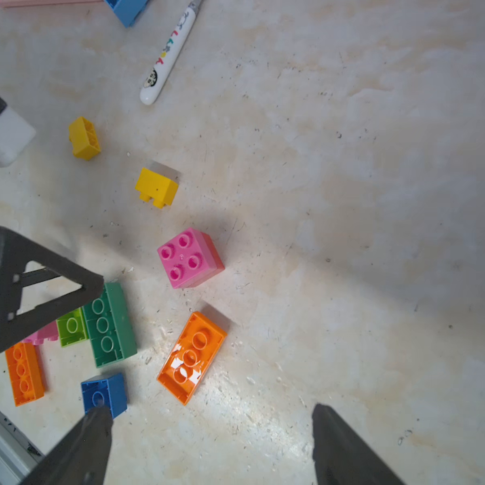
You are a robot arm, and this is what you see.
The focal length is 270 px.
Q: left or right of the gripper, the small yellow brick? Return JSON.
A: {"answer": "left"}
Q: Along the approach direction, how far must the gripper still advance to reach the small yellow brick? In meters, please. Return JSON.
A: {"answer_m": 0.170}
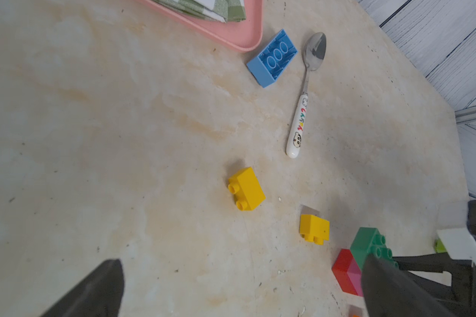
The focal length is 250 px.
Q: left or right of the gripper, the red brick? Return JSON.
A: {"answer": "right"}
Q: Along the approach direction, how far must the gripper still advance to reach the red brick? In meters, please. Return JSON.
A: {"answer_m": 0.123}
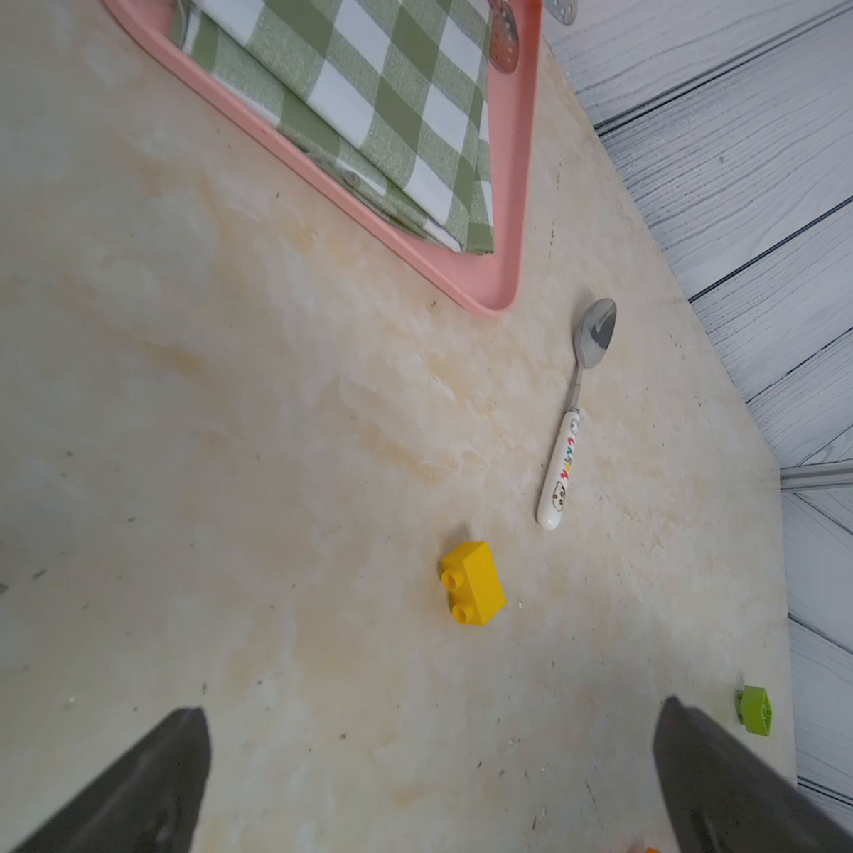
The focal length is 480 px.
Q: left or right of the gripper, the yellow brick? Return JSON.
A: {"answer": "right"}
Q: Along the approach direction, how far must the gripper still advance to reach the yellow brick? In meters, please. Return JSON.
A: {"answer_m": 0.108}
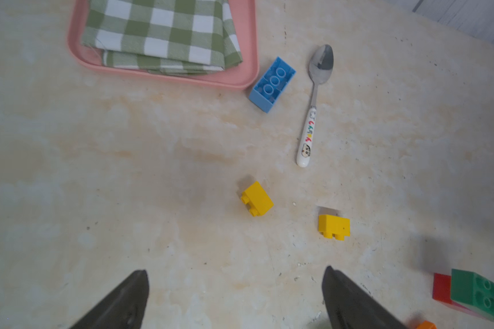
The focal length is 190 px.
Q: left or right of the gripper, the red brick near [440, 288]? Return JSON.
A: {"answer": "right"}
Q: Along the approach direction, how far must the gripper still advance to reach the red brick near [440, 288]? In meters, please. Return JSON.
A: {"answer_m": 0.124}
